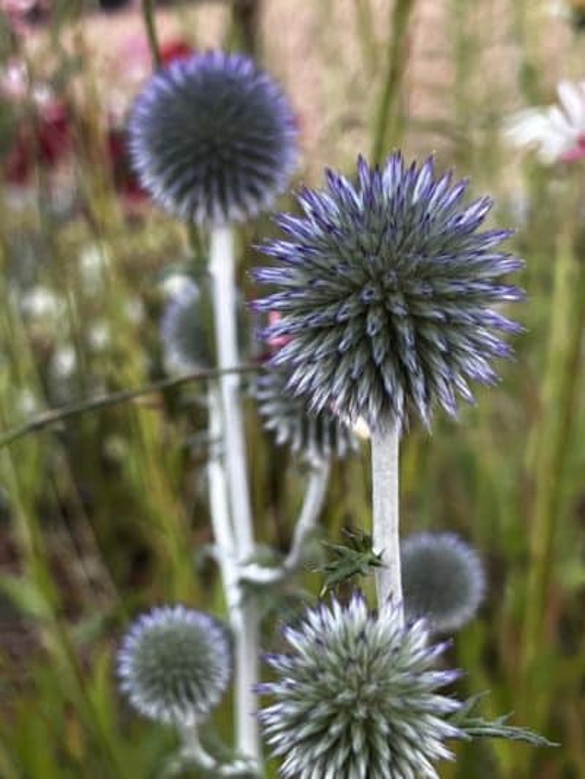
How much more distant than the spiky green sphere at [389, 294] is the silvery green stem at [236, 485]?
About 14.5 centimeters.
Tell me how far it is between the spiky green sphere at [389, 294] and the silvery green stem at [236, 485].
Roughly 15.3 centimeters.
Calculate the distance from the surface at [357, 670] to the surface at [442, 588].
About 11.8 centimeters apart.
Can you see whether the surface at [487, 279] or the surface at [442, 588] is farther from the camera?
The surface at [442, 588] sits farther back.
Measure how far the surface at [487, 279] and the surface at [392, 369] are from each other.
Approximately 2.4 centimeters.
